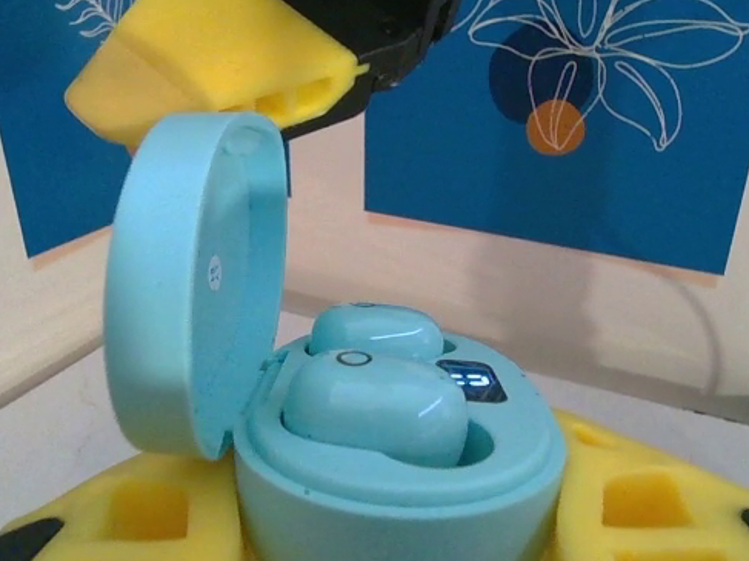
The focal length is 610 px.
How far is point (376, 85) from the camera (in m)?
0.158
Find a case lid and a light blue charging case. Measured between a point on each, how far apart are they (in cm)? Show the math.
Case lid: pixel (197, 242), depth ~ 5.4 cm
Light blue charging case: pixel (340, 518), depth ~ 5.6 cm
Gap across the image ~ 2.9 cm
Depth gap = 5.6 - 5.4 = 0.2 cm
Straight-line distance = sqrt(gap across the image**2 + depth gap**2) = sqrt(2.9**2 + 0.2**2) = 2.9 cm
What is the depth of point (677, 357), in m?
0.670
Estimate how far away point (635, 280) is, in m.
0.662
